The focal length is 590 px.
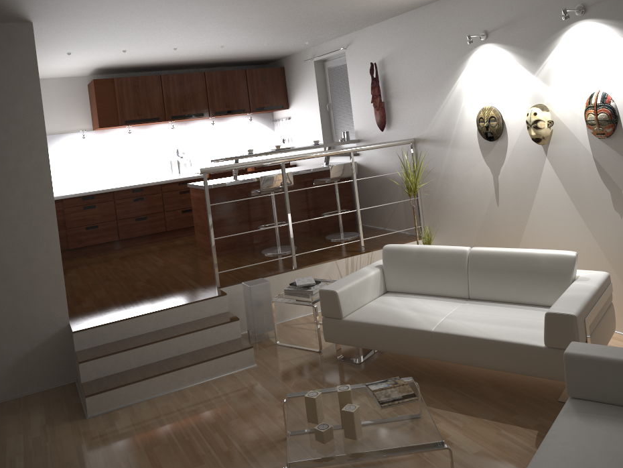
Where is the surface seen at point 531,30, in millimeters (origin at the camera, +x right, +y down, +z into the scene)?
(1750, -1598, 4456)

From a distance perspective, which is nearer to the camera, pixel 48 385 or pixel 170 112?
pixel 48 385

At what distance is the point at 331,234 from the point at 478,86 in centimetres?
260

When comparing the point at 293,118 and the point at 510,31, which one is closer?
the point at 510,31

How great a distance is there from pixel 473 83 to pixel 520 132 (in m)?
0.68

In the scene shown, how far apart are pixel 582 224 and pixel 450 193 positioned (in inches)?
58.3

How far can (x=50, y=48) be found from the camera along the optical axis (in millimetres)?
5505

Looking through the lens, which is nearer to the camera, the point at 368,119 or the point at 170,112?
the point at 368,119

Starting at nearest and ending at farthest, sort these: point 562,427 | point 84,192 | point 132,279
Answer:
point 562,427, point 132,279, point 84,192

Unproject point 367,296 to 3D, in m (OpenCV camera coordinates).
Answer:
(0.42, 0.45, 4.56)

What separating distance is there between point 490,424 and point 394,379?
22.5 inches

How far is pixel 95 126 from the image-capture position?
304 inches

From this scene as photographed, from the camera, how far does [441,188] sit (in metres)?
5.86

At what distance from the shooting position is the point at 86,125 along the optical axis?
7955 millimetres

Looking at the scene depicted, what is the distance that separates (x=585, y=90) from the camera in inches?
164

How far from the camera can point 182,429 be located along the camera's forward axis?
387 cm

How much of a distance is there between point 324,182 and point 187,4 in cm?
302

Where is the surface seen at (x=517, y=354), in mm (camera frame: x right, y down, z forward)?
(1190, 680, 3556)

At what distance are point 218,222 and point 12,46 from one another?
2882mm

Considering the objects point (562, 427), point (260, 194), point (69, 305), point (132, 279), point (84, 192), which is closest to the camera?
point (562, 427)

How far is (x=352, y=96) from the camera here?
275 inches

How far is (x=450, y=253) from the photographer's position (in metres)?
4.42

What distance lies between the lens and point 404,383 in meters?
3.39
